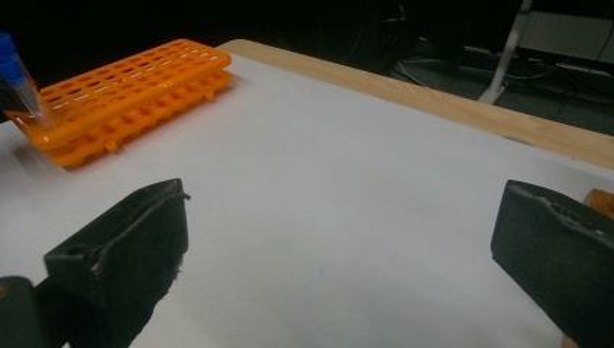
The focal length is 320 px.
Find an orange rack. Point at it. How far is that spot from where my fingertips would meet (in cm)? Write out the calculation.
Where the fingertips would meet: pixel (331, 192), depth: about 11.2 cm
Orange rack: pixel (112, 103), depth: about 34.4 cm
Forward = object depth - fingertip depth = 34.4 - 11.2 = 23.2 cm
Right of the fingertips: about -22.2 cm
Down from the fingertips: about -8.3 cm
Straight-line distance = sqrt(forward^2 + right^2 + down^2) = sqrt(23.2^2 + (-22.2)^2 + (-8.3)^2) = 33.2 cm
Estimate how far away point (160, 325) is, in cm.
21.2
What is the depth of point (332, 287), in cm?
22.4
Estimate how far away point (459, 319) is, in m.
0.202
